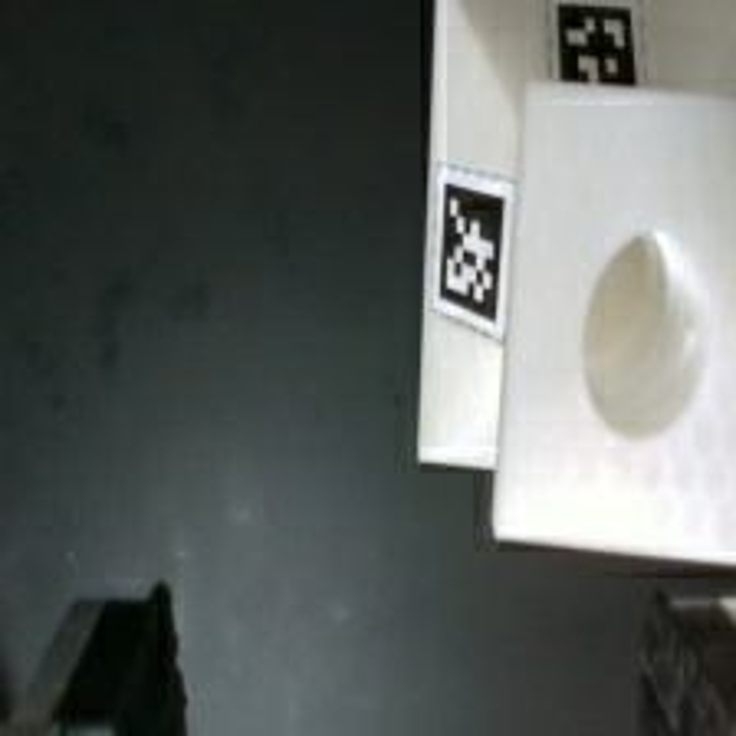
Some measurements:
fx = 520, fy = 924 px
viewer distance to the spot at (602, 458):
11.3cm
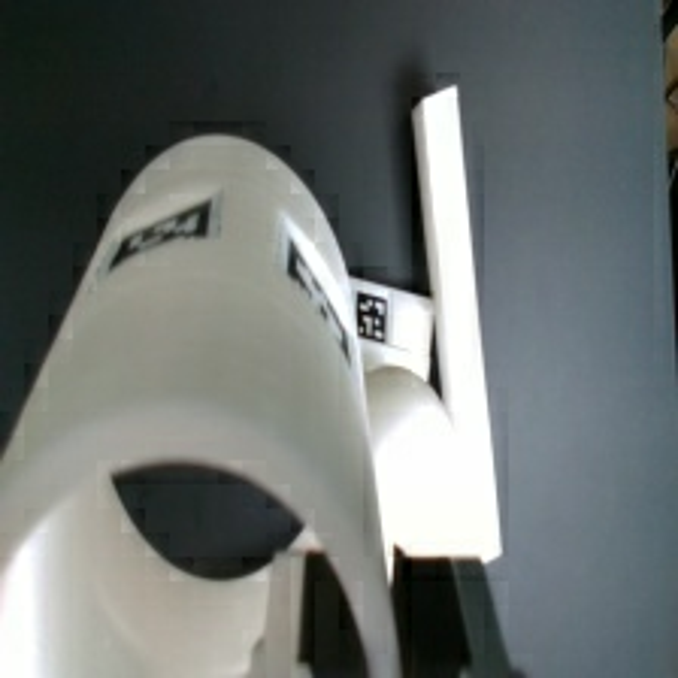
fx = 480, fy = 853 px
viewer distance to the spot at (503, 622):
34.6cm
